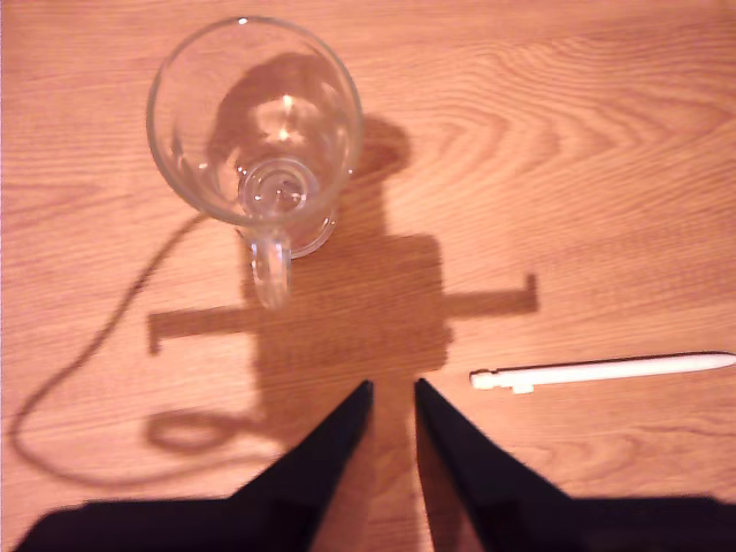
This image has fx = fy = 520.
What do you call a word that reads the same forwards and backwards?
A palindrome
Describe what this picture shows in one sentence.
A clear glass mug and a white pen-like stick lie on a wood-grain surface, with dark gripper fingers at the bottom and shadows cast across the wood.
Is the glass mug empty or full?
The glass mug is empty.
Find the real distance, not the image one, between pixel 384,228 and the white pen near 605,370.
about 13.6 cm
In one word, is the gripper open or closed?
Open
